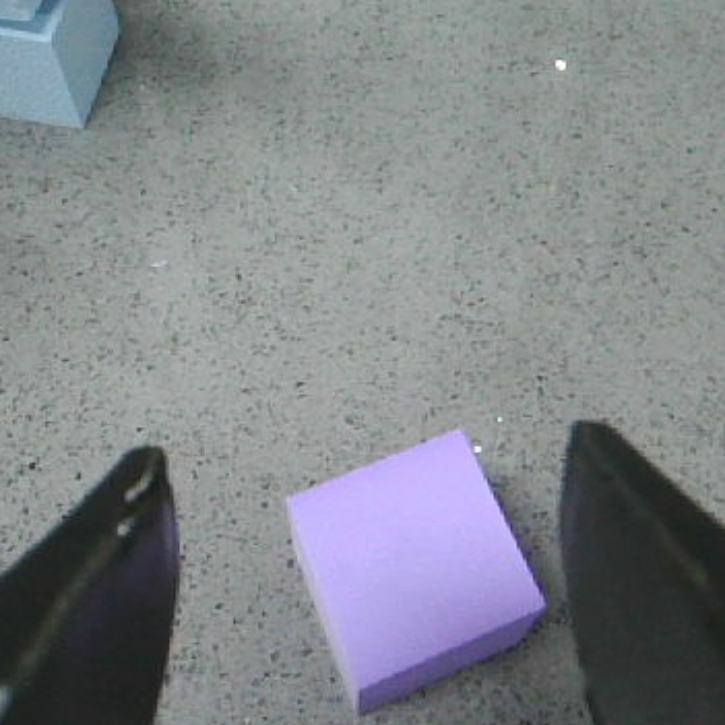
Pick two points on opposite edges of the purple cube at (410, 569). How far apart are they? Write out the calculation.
Physical span ≈ 6.2 cm
Opposite edges: (317, 608), (508, 529)
Span in the image = √((508 − 317)² + (608 − 529)²) = 207 px
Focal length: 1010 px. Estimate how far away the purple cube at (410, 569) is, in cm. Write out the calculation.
Depth = focal length × physical span ÷ span in the image = 1010 × 6.2 ÷ 207 = 30.3 cm
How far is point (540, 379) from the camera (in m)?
0.40
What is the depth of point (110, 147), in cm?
45.8
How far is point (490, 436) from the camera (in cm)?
39.2
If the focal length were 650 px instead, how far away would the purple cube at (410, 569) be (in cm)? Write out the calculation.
Depth = focal length × physical span ÷ span in the image = 650 × 6.2 ÷ 207 = 19.5 cm
